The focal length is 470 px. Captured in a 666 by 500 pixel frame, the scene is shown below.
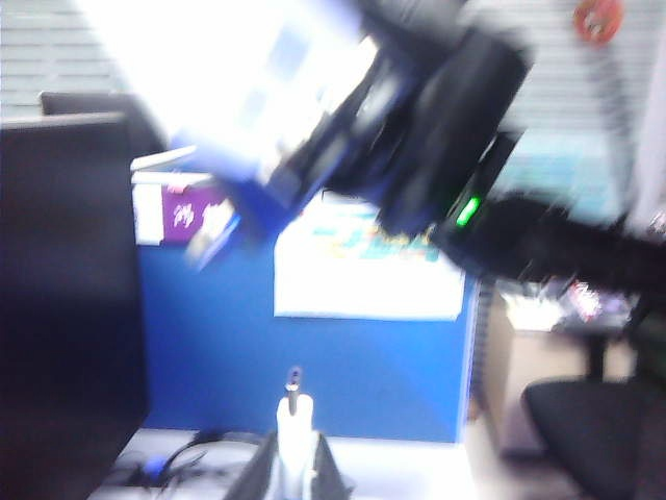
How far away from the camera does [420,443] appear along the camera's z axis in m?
0.809

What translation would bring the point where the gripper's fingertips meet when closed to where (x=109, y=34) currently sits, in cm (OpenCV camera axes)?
(-5.1, -9.4, 2.8)

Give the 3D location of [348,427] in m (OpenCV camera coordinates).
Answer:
(0.011, 0.304, 0.816)

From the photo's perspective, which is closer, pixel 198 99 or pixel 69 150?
pixel 198 99

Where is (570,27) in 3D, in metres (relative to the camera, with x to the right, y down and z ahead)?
(0.848, -0.828, 1.758)

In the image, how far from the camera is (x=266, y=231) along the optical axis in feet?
0.582

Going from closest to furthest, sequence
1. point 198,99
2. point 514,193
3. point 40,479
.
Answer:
point 198,99
point 514,193
point 40,479

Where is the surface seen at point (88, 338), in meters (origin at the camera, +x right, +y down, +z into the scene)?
(-0.238, 0.082, 0.448)

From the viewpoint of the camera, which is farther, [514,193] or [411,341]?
[411,341]

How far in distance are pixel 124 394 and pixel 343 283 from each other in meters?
0.345

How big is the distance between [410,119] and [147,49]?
0.382 feet

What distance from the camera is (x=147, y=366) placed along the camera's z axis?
56.7 cm

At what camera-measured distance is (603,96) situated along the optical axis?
182.6 centimetres

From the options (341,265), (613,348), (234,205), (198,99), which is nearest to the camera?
(198,99)

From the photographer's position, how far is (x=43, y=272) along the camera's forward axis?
1.244 feet

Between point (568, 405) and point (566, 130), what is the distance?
106.1 centimetres

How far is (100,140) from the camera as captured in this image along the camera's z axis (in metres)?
0.445

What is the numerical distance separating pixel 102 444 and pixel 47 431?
101 millimetres

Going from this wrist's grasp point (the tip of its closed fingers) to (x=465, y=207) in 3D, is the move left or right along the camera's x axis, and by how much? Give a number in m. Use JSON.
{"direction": "right", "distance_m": 0.082}

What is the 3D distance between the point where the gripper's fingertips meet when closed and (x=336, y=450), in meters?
0.754

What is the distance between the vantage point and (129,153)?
1.631 ft

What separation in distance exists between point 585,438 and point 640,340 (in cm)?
100.0

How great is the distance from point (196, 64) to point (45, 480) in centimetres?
42.4

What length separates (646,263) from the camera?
12.97 inches

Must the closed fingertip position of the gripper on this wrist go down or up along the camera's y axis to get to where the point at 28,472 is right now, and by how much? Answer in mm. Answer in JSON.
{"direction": "down", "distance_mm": 136}

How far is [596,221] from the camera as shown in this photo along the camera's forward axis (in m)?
0.307
